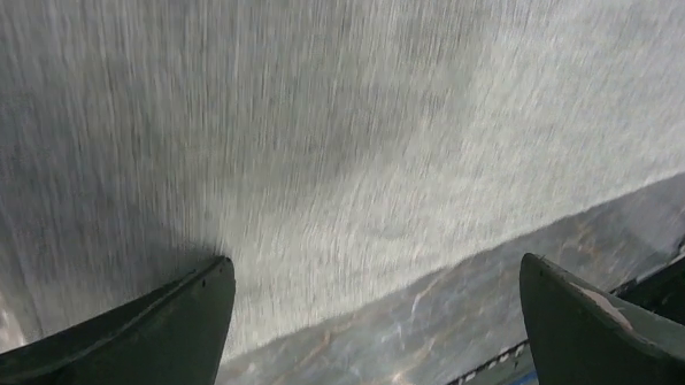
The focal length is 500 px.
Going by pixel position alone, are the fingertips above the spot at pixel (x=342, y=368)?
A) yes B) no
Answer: A
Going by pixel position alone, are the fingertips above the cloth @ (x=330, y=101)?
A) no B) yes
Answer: A
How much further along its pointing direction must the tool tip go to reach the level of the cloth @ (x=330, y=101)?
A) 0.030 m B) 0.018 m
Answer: A
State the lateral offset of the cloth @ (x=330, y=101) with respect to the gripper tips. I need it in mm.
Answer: left 12 mm
